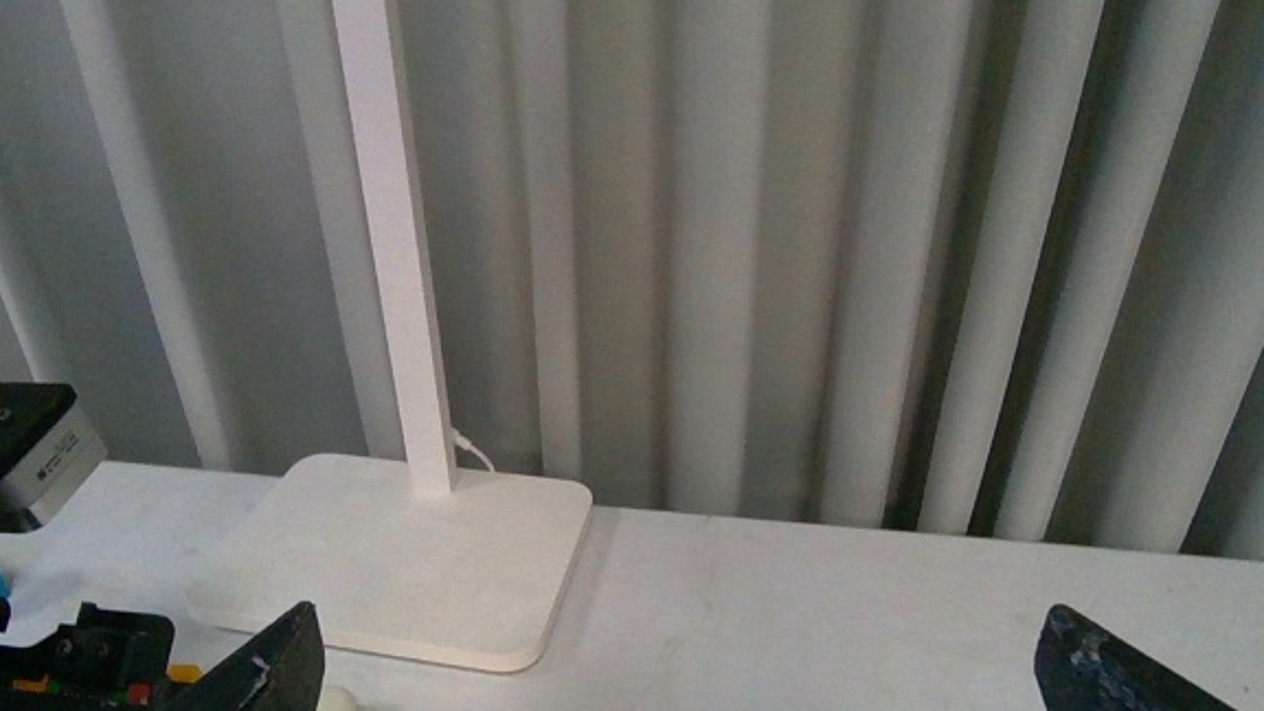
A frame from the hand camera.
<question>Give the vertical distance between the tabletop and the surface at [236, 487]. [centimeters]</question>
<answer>0.0 cm</answer>
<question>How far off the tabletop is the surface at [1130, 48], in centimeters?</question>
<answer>28.1 cm</answer>
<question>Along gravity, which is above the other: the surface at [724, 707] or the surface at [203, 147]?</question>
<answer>the surface at [203, 147]</answer>
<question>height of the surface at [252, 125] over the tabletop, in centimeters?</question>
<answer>22.4 cm</answer>
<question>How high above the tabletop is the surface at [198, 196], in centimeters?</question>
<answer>17.6 cm</answer>
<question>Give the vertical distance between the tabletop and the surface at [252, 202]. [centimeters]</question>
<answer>17.4 cm</answer>
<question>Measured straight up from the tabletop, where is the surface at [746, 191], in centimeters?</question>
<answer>20.0 cm</answer>
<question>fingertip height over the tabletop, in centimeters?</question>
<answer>26.5 cm</answer>
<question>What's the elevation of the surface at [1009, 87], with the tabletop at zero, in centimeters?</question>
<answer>25.9 cm</answer>
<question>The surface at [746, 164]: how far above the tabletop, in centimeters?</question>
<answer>21.5 cm</answer>
